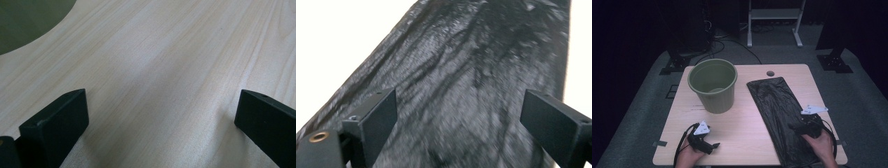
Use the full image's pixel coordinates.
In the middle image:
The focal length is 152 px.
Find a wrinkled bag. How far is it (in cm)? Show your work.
Pixel: (463, 86)
Endpoints: (342, 84), (563, 84)
Size in pixels = 563 - 342 = 221 px
Physical size ~ 24.6 cm
Distance from the camera = focal length * physical size / size in pixels = 152 * 24.6 / 221 = 16.9 cm
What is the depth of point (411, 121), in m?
0.163
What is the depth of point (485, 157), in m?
0.148
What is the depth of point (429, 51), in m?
0.193
